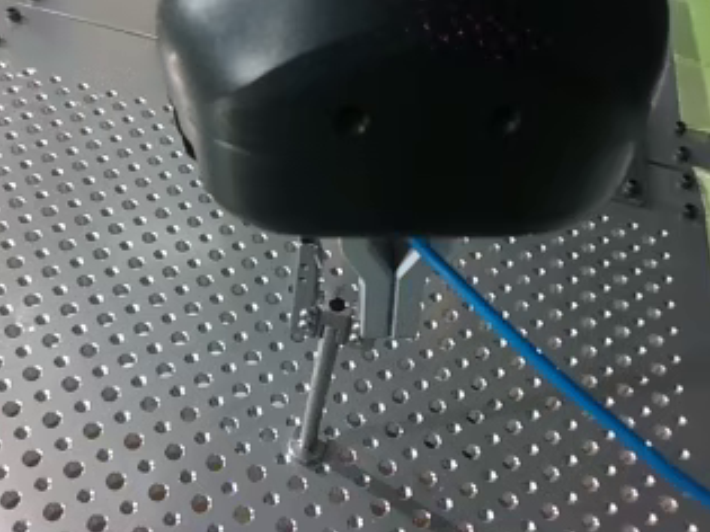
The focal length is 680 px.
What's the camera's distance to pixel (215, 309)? Somewhere near 372 mm.
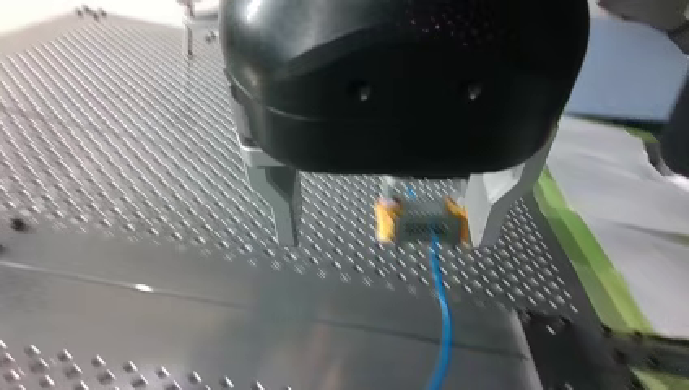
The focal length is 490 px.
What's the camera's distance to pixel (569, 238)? Somewhere near 559 mm.
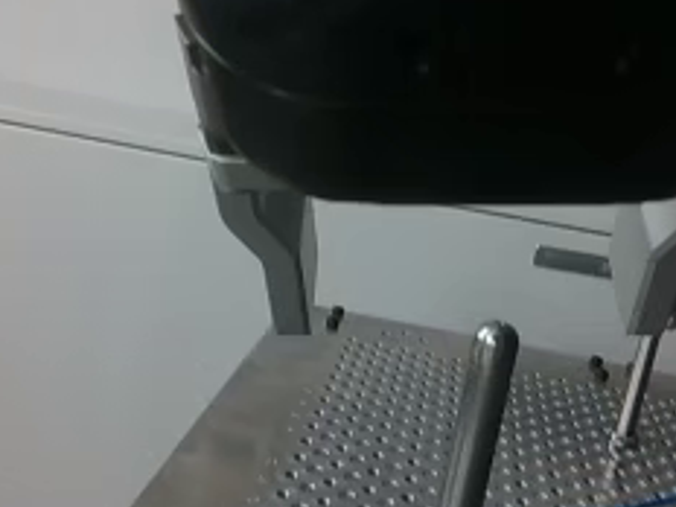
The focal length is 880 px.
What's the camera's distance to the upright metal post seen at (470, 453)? Somewhere near 223 mm.
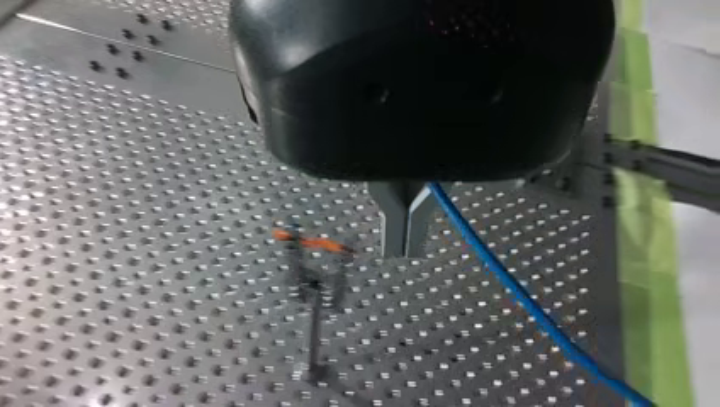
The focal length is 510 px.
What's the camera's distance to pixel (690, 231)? Somewhere near 471 mm.
